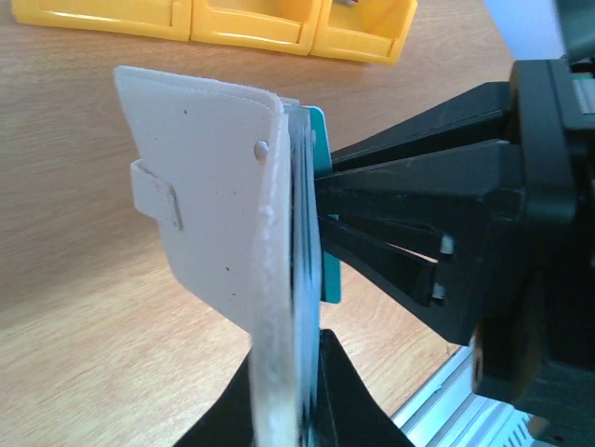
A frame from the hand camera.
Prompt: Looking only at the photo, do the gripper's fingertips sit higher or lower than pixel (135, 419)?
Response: The gripper's fingertips are higher in the photo.

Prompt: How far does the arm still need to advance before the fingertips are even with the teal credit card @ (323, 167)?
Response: Around 49 millimetres to go.

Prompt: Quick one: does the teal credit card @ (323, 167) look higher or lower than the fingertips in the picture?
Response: In the picture, the teal credit card @ (323, 167) appears higher than the fingertips.

